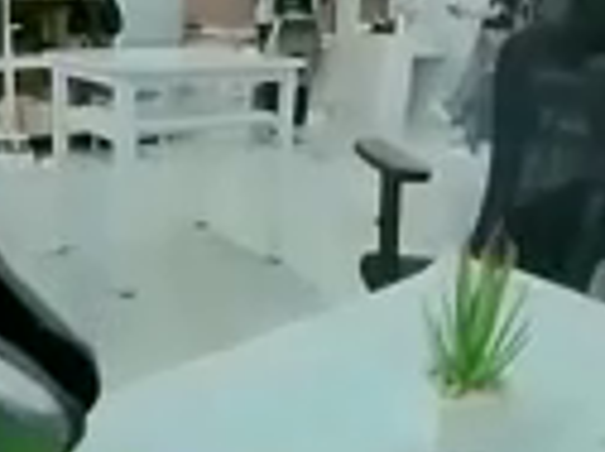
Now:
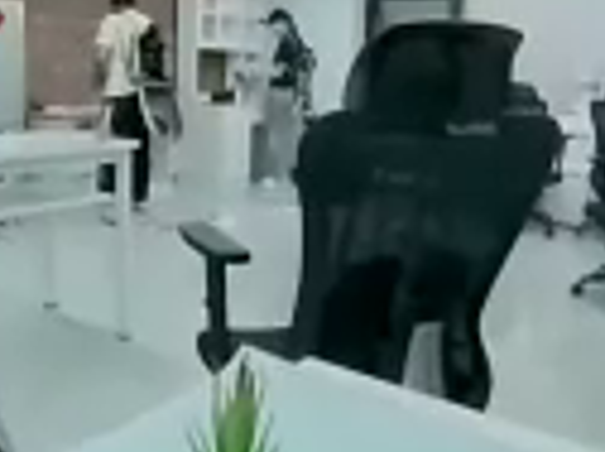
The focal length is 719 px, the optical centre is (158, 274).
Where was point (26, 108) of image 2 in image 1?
[184, 25]
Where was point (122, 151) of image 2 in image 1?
[286, 70]
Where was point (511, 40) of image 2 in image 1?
out of view
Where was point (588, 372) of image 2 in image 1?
out of view
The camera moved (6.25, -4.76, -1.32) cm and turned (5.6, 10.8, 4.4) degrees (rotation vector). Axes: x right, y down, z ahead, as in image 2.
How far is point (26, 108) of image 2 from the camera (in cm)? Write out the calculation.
In image 1: (184, 25)
Lens distortion: too large to triangulate
Depth ≈ 489.5 cm
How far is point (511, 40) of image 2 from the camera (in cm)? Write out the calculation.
In image 1: out of view, so can't triangulate
Depth ≈ 107.8 cm
